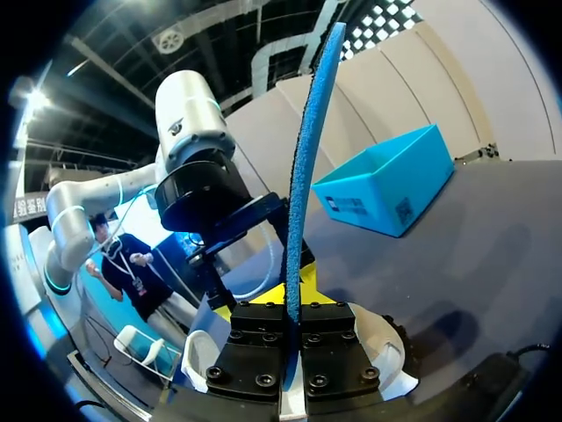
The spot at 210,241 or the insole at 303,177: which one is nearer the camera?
the insole at 303,177
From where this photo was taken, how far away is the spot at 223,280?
approximately 792 mm
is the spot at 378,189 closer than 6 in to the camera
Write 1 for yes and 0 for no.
0
